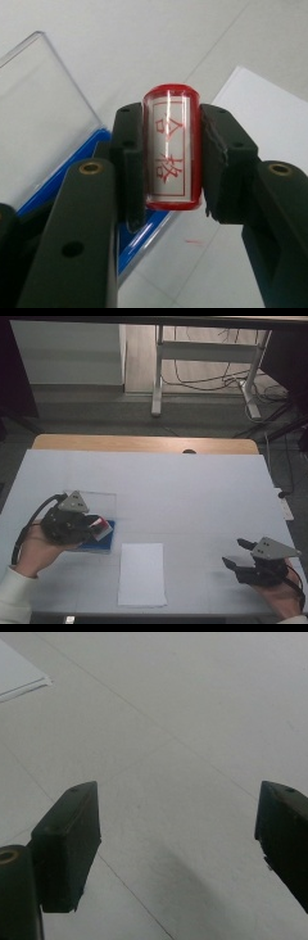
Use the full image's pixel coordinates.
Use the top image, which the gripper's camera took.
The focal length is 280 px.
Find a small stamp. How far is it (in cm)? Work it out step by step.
Location: (171, 154)
Edge pixels: (171, 84), (171, 210)
Size in the image = 210 - 84 = 126 px
Actual size ≈ 4.6 cm
Distance = focal length · actual size / size in the image = 280 · 4.6 / 126 = 10.2 cm
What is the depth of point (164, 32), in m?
0.28
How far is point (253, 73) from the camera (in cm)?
25.6
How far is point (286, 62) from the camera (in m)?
0.26
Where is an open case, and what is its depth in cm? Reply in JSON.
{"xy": [52, 181], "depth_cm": 20.0}
